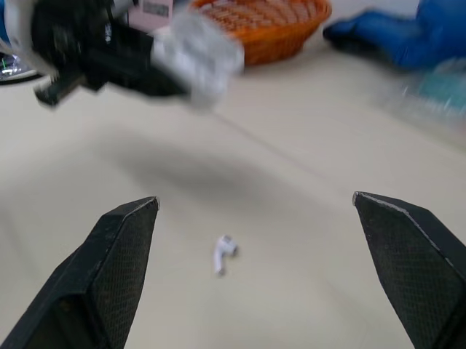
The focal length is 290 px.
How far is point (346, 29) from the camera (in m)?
0.467
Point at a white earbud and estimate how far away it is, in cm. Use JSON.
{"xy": [226, 246], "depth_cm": 24.8}
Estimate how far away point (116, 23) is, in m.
0.199
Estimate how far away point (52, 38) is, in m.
0.177
